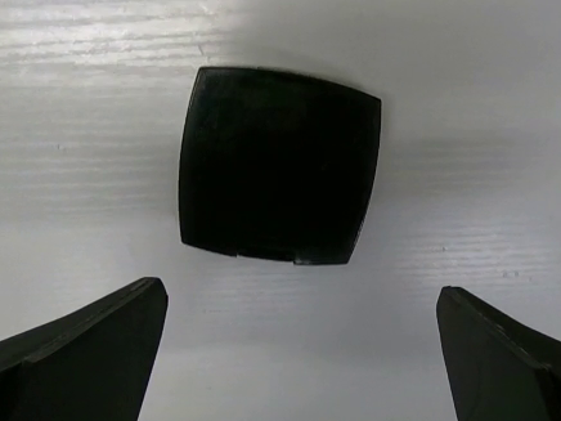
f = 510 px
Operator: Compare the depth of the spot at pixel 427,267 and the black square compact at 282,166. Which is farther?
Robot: the spot at pixel 427,267
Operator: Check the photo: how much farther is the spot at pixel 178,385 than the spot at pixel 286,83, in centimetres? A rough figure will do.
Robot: 5 cm
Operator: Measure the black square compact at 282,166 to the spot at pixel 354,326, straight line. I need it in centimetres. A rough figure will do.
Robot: 8 cm
